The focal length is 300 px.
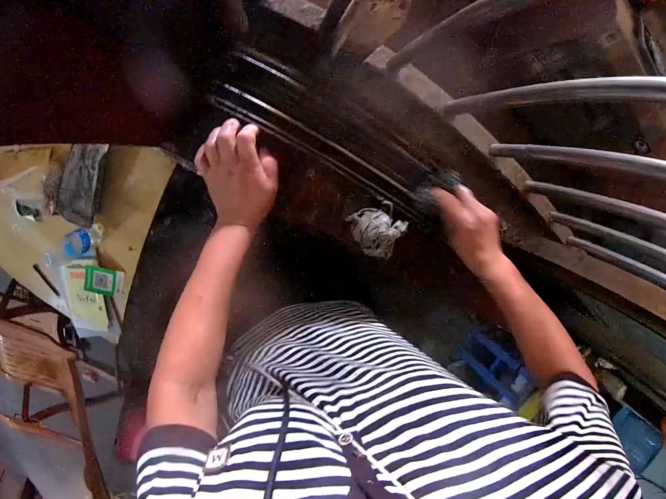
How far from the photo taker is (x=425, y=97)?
388 millimetres

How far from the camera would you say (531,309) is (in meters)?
0.327

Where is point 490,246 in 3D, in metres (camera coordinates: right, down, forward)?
(0.213, -0.006, 0.372)

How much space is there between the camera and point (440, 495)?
0.136 metres

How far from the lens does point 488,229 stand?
1.229 ft

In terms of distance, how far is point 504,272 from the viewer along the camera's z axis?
36.1 cm

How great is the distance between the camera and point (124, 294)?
2.198 feet

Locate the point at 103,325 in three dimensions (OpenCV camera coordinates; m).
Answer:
(-0.656, 0.203, 0.659)

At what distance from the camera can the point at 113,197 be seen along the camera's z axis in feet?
2.071

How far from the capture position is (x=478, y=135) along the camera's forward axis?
1.383ft

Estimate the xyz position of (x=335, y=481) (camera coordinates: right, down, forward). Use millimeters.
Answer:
(0, 146, 150)

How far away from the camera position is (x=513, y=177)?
0.453 meters
